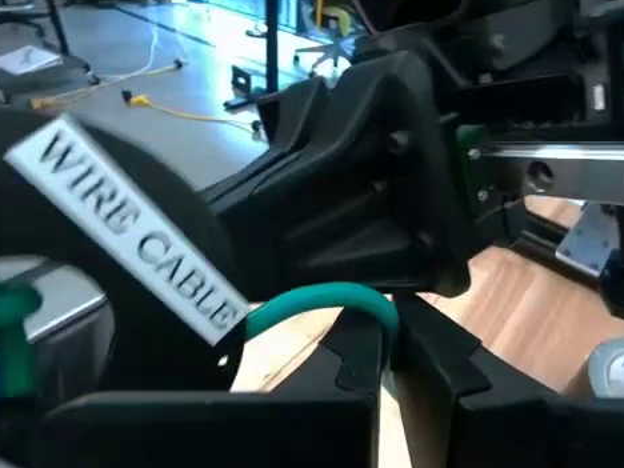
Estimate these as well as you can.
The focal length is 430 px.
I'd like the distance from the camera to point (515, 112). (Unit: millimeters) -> 95 mm
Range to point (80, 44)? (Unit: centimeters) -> 371.0 cm
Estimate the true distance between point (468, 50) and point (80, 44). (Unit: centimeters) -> 438.2 cm
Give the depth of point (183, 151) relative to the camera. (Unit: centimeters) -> 239.5 cm
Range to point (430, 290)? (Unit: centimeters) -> 11.3 cm
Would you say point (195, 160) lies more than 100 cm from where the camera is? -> yes
